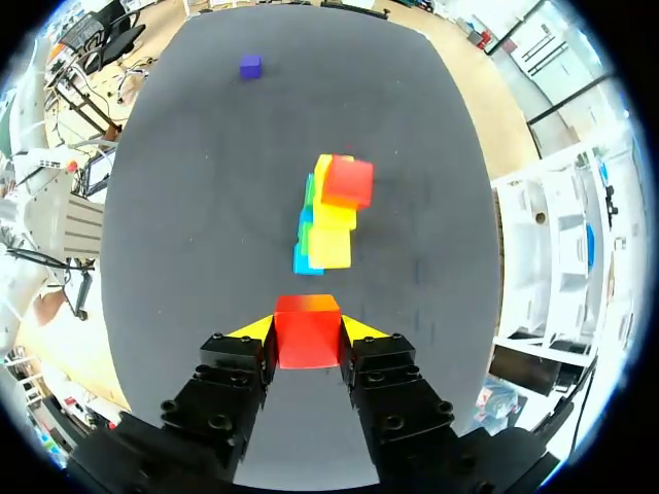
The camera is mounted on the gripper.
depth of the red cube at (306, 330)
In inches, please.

~3.6 in

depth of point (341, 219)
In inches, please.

~6.6 in

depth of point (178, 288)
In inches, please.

~8.8 in

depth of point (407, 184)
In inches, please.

~11.0 in

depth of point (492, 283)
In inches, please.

~11.4 in

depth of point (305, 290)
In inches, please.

~9.7 in

